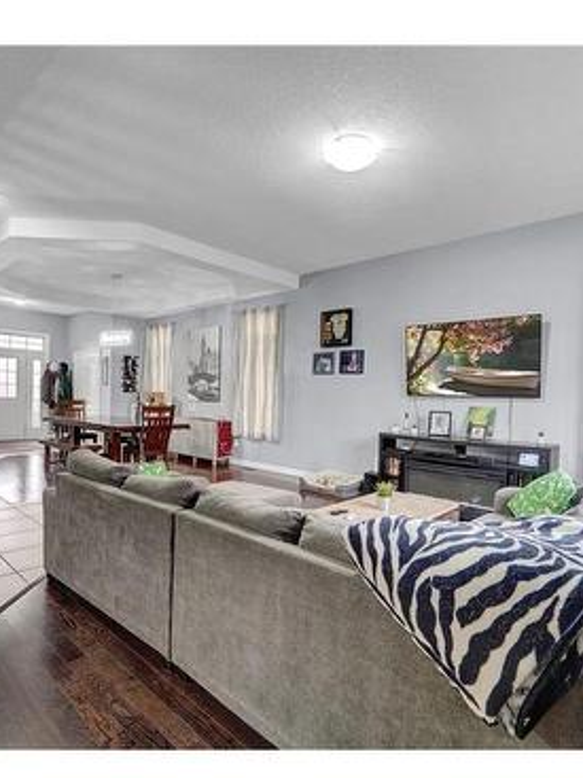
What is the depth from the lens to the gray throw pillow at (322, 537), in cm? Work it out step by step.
Edges: (298, 542), (346, 542)
Actual size across the view ≈ 14.9 cm
Apparent size = 346 − 298 = 48 px
Focal length ≈ 460 px
Depth = focal length × actual size / apparent size = 460 × 14.9 / 48 = 142.8 cm
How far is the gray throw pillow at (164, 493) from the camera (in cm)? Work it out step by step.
Edges: (127, 477), (199, 495)
Actual size across the view ≈ 32.6 cm
Apparent size = √((199 − 127)² + (495 − 477)²) = 74 px
Depth = focal length × actual size / apparent size = 460 × 32.6 / 74 = 202.6 cm
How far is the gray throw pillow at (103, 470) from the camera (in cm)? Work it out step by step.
Edges: (67, 456), (125, 480)
Actual size across the view ≈ 33.5 cm
Apparent size = √((125 − 67)² + (480 − 456)²) = 63 px
Depth = focal length × actual size / apparent size = 460 × 33.5 / 63 = 244.6 cm
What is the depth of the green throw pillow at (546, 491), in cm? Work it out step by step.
Edges: (510, 514), (575, 482)
Actual size across the view ≈ 36.6 cm
Apparent size = √((575 − 510)² + (514 − 482)²) = 72 px
Depth = focal length × actual size / apparent size = 460 × 36.6 / 72 = 233.8 cm
